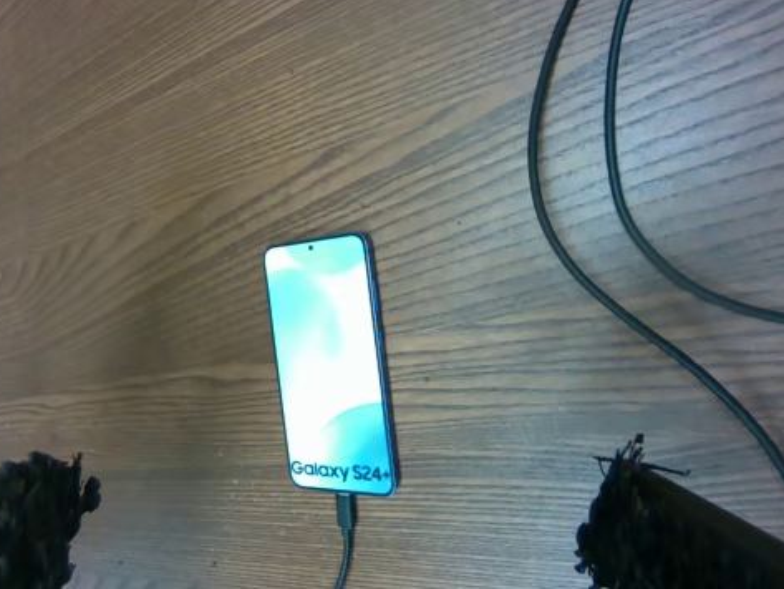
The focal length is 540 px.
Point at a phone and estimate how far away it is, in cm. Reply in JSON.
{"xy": [330, 354], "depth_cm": 33.1}
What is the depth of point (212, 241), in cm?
37.8
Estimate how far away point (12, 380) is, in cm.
50.3
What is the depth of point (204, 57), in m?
0.371
